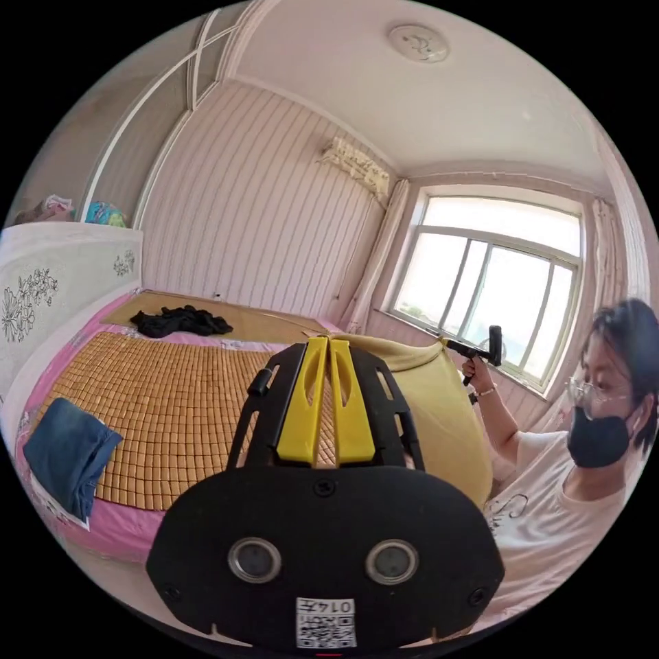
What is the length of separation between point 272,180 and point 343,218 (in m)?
1.127

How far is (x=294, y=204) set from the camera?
207.0 cm

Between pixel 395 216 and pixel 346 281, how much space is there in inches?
52.14

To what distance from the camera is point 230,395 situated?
2.581 feet

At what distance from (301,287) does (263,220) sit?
3.364 ft

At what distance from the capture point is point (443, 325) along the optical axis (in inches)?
89.11

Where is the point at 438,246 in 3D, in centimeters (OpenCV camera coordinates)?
(158.4, -131.7, 240.3)

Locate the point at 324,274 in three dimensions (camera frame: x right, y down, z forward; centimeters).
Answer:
(-10.4, -89.5, 269.6)

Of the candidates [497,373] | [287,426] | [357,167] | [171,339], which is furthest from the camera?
[357,167]

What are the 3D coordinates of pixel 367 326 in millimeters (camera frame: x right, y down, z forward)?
(575, -158, 3033)

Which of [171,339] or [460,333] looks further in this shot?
[460,333]

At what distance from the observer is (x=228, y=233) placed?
72.24 inches

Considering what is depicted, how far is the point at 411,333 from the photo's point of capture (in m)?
2.408

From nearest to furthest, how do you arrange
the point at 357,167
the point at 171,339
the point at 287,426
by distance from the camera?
the point at 287,426 → the point at 171,339 → the point at 357,167

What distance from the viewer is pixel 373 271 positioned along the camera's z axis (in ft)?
9.207

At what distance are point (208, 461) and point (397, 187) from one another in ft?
12.687

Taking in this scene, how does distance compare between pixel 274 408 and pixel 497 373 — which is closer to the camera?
pixel 274 408

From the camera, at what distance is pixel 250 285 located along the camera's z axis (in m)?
2.231

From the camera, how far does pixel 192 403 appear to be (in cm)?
63.9

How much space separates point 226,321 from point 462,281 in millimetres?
2737

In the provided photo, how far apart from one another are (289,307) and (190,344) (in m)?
1.702

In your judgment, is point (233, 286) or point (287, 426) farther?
point (233, 286)

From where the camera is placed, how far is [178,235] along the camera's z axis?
1.526 metres
